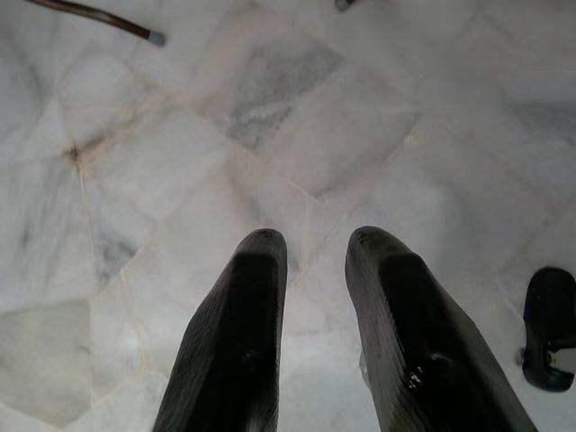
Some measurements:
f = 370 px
Depth-wise, point (28, 124) or point (393, 98): which comes first?
point (393, 98)
What's the depth of point (286, 27) in this frame? [cm]
70.3 cm
distance from camera to point (495, 25)? [cm]
63.3 cm
Estimate depth: point (304, 348). [cm]
65.5 cm
i need the depth for point (14, 298)
[cm]
80.2 cm
need distance point (286, 27) to point (304, 348)
[cm]
60.2 cm
Need depth of point (124, 371) from the camera. [cm]
73.3 cm
